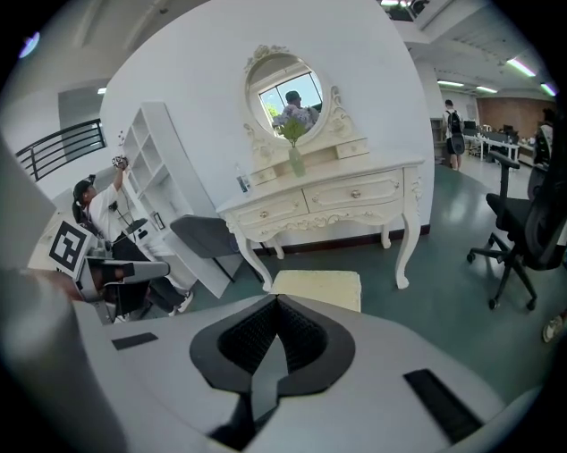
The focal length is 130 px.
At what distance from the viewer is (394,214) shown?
1.507ft

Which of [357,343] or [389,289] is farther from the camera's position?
[389,289]

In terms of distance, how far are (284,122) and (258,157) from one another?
437mm

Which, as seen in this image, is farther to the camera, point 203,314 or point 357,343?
point 203,314

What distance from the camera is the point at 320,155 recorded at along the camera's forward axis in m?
0.709

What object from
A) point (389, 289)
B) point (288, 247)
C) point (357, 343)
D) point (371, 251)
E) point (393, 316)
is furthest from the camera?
point (288, 247)

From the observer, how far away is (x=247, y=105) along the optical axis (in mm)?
675

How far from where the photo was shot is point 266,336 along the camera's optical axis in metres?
0.084

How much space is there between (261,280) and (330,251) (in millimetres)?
654

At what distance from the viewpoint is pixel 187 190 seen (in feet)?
3.299

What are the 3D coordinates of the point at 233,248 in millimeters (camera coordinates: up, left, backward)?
(-151, 334, -871)

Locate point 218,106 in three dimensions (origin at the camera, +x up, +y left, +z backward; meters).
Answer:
(0.868, 0.470, -0.728)

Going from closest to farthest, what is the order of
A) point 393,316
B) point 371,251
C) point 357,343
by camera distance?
point 357,343 → point 393,316 → point 371,251

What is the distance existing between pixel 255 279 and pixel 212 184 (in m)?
0.943

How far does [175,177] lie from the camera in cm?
92.0

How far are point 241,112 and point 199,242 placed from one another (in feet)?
3.024

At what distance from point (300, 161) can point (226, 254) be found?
0.762 m

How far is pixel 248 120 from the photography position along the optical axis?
72.8cm

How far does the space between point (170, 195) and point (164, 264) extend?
5.319 feet

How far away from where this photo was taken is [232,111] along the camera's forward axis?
0.732 m

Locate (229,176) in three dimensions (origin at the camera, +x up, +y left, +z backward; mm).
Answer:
(405, 437, -1010)

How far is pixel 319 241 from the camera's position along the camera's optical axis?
1.160 m

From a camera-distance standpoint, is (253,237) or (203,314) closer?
(203,314)
